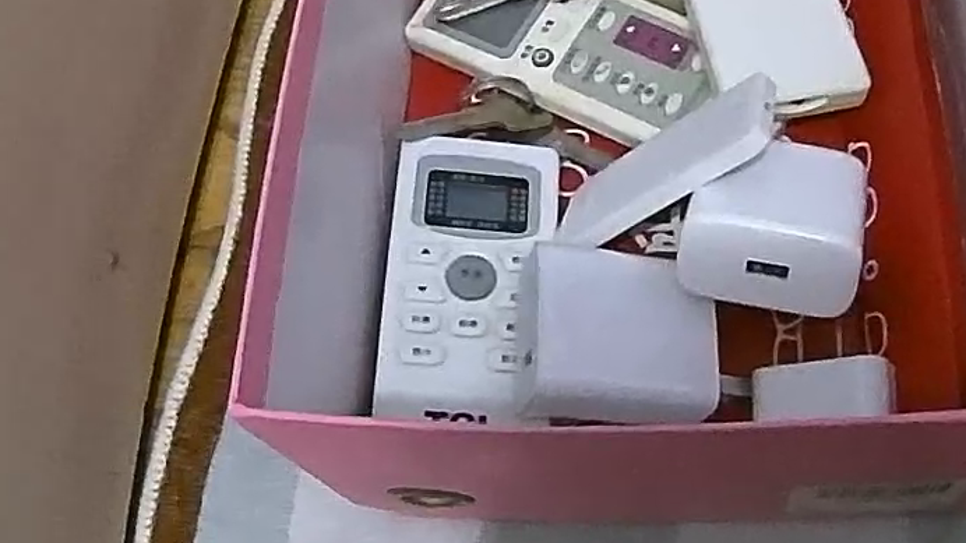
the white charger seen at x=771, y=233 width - 5 cm.
